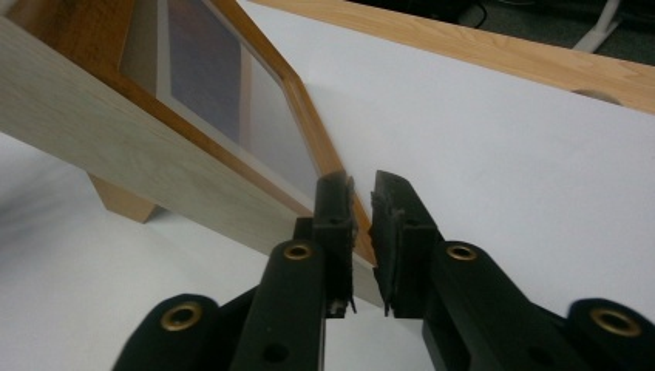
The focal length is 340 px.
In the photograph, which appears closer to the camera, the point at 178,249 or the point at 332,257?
the point at 332,257

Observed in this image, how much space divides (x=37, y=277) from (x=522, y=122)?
0.402 metres

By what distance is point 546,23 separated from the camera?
144.1cm

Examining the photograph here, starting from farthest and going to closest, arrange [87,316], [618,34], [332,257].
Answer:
[618,34] → [87,316] → [332,257]

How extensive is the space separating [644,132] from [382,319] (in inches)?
9.61

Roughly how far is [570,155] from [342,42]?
0.274m

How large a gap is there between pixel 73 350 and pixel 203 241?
10.1cm

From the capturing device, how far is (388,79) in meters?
0.343

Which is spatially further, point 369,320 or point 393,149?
point 393,149

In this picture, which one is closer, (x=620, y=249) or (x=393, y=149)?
(x=620, y=249)

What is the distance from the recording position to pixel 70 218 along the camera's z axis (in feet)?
0.952

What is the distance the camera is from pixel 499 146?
0.264 metres

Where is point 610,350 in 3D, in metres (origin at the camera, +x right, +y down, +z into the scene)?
(0.041, 0.024, 0.049)

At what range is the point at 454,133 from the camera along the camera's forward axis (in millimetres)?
280

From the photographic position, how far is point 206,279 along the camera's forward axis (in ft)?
0.758

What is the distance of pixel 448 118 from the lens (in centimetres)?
29.3

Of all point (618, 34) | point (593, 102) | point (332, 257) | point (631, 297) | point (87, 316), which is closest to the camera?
point (332, 257)

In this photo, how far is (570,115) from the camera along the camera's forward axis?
273 mm

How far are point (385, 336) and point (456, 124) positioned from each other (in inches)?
7.31

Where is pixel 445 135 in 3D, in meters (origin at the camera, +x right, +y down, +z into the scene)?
(0.099, -0.042, 0.281)

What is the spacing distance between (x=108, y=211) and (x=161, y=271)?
0.093 m

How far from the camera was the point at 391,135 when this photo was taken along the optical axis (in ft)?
0.957

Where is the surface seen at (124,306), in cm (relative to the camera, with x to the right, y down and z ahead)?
(-13.8, 8.3, 22.7)
